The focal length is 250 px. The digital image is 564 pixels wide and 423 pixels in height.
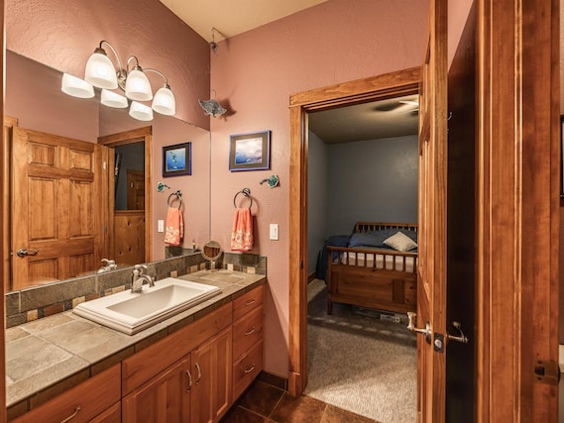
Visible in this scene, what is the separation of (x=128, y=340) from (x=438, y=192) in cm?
125

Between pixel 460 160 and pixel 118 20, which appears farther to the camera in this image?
pixel 118 20

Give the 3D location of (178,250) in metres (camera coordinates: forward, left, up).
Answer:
(1.98, 0.83, -0.31)

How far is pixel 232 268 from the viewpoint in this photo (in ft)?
6.79

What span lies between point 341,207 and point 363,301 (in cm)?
277

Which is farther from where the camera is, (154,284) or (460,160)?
(154,284)

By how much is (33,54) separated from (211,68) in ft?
4.11

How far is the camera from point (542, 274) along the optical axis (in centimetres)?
55

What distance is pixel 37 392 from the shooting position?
0.70 m

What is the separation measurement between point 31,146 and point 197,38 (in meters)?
1.50

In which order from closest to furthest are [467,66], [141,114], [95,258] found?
[467,66] → [95,258] → [141,114]

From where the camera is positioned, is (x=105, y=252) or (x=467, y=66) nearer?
(x=467, y=66)

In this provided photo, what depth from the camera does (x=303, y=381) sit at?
187 centimetres

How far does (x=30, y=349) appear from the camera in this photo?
0.89m

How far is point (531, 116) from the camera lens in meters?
0.55

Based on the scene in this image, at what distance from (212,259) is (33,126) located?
1.36 meters

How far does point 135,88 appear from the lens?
57.4 inches

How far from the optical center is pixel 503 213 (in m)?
0.59

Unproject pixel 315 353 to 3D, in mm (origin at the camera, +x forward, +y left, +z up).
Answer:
(2342, -312, -1327)

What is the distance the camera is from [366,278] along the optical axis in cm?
291

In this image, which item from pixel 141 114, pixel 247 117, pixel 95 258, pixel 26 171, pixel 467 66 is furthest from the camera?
pixel 247 117

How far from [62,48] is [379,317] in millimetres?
3661

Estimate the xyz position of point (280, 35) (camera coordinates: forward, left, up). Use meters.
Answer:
(1.87, 0.02, 1.32)
